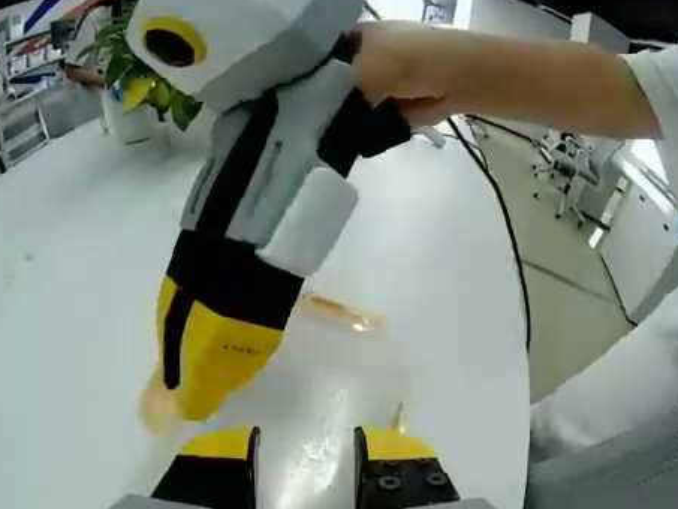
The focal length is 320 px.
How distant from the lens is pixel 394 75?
0.11 meters

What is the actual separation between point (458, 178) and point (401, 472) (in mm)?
580

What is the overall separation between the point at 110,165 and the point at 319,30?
614 mm

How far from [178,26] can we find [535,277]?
1918 millimetres

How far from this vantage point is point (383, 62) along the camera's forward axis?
4.02 inches

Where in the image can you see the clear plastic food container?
[336,388]

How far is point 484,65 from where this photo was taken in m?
0.11

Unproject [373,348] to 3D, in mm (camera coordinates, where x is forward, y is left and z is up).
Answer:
(260, -30, -79)

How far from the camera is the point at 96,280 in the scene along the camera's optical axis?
10.61 inches

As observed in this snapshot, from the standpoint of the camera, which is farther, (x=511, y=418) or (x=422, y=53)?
(x=511, y=418)

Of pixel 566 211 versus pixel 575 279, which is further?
pixel 566 211

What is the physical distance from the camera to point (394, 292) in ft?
1.03

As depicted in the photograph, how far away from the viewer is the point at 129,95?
362 mm

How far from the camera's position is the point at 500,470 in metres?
0.18

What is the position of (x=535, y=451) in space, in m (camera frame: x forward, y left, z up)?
(0.201, -0.181, -0.168)

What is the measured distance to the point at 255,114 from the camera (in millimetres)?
115

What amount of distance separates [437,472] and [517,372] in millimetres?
236

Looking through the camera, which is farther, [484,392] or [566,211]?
[566,211]

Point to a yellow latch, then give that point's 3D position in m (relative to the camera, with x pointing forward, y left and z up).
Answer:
[339,313], at (0.284, 0.000, -0.053)
